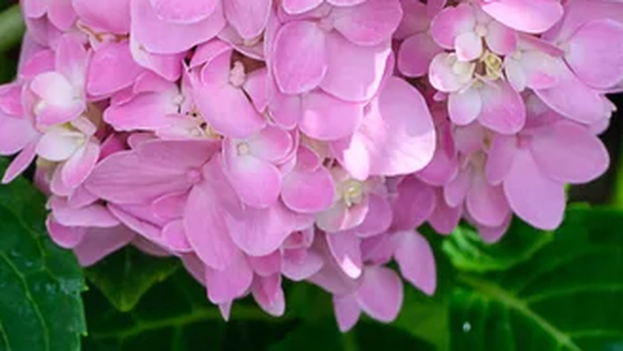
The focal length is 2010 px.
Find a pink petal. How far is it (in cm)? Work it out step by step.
Pixel: (392, 135)
Endpoints: (361, 177), (418, 92)
Span in pixels = sqrt((418 - 361)^2 + (177 - 92)^2) = 102 px
Physical span ≈ 1.9 cm
Distance from the camera = focal length * physical span / span in pixels = 2010 * 1.9 / 102 = 37.4 cm
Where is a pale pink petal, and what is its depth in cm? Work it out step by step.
Pixel: (534, 194)
Endpoints: (515, 154), (555, 228)
Span in pixels = sqrt((555 - 515)^2 + (228 - 154)^2) = 84 px
Physical span ≈ 1.7 cm
Distance from the camera = focal length * physical span / span in pixels = 2010 * 1.7 / 84 = 40.7 cm
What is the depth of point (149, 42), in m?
0.350
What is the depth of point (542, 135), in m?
0.394
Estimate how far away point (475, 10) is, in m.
0.365
